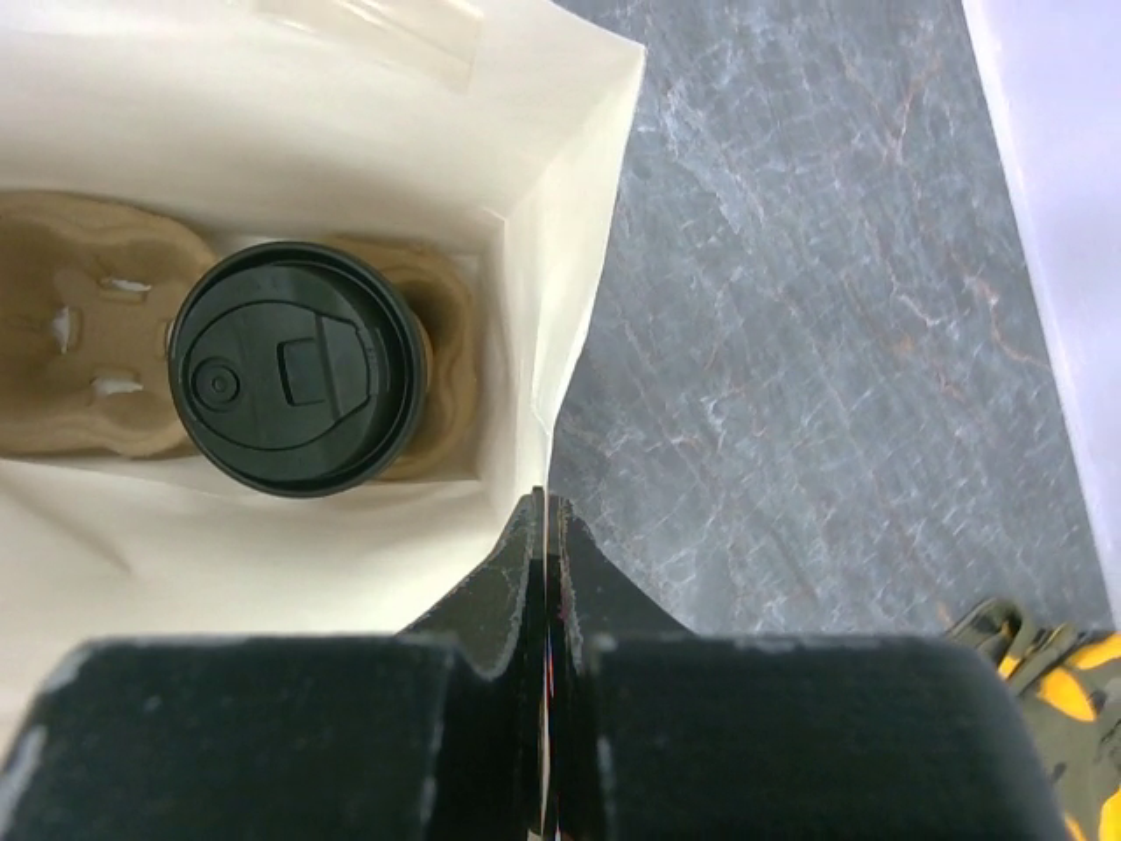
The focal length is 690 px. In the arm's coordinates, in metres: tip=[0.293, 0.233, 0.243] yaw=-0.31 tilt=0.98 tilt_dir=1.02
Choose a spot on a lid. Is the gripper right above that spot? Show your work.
Lid: pixel (298, 349)
Where the gripper would land: (428, 495)
Gap right in the picture: about -0.053 m
Gap up in the picture: about 0.051 m
Picture right, in the arm's axes = (cos(yaw), sin(yaw)) = (cos(-0.31), sin(-0.31)) = (0.952, -0.305)
Picture up, in the arm's axes = (-sin(yaw), cos(yaw)) = (0.305, 0.952)
Move = gap right * picture right + gap up * picture up = -0.053 * (0.952, -0.305) + 0.051 * (0.305, 0.952) = (-0.035, 0.065) m
Target = tip + move = (0.293, 0.233) + (-0.035, 0.065) = (0.258, 0.298) m
Distance to move = sqrt((-0.035)^2 + 0.065^2) = 0.074 m
Lined up (within 0.02 m)? 0.074 >= 0.02, so no
